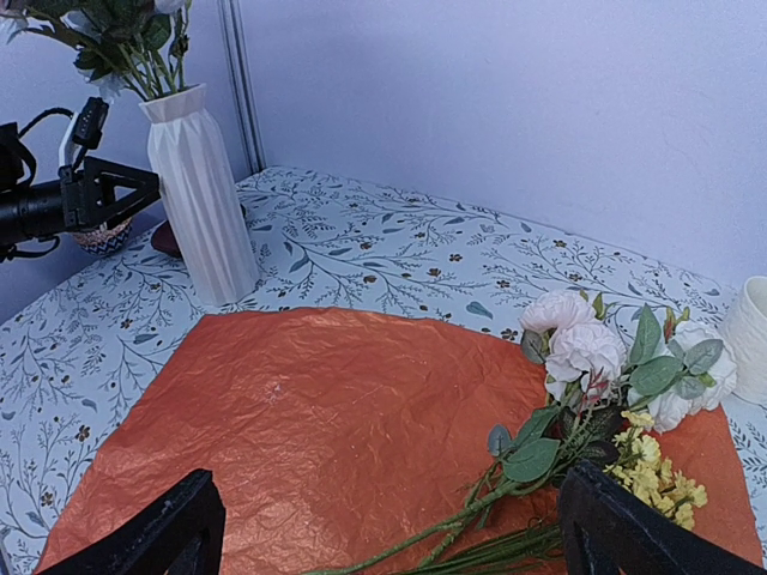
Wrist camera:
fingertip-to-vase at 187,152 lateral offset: 18.8 centimeters to the left
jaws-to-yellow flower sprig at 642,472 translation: 15.6 centimeters to the right / 9.9 centimeters down / 6.6 centimeters forward
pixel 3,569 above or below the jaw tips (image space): below
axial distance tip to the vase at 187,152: 30.3 centimeters
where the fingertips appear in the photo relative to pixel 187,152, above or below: below
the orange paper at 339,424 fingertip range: 20.4 centimeters
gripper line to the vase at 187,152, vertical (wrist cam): 5.6 centimeters up
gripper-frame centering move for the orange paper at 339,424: 3.4 centimeters to the left / 12.8 centimeters down
